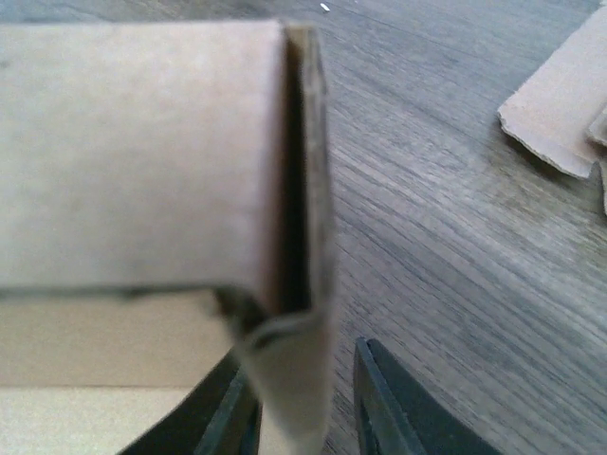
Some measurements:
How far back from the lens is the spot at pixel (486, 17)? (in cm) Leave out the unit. 29.8
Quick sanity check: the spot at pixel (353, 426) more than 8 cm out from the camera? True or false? True.
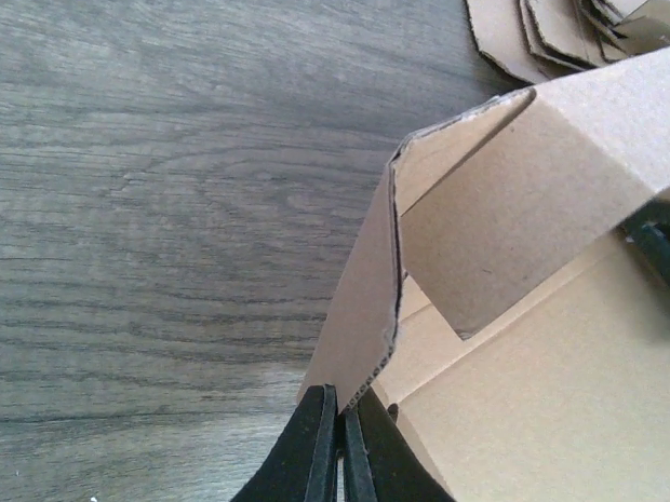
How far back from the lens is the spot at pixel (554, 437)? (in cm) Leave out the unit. 20.7
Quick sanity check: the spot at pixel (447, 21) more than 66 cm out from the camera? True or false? False.
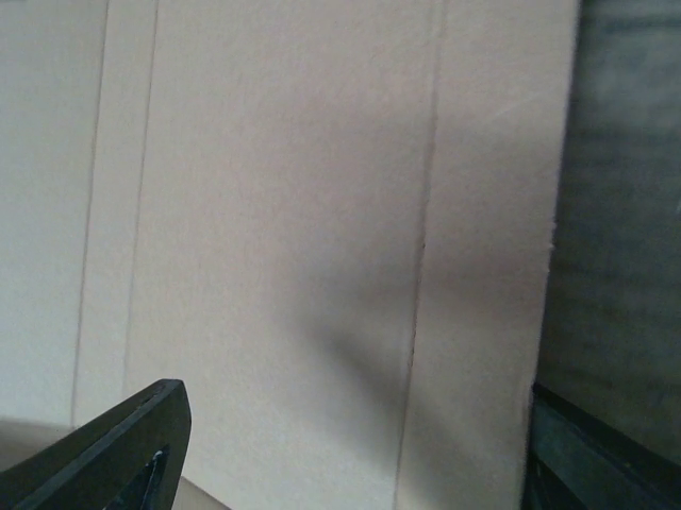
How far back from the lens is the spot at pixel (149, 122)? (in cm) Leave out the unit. 17.6
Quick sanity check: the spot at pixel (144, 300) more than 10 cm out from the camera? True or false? True.
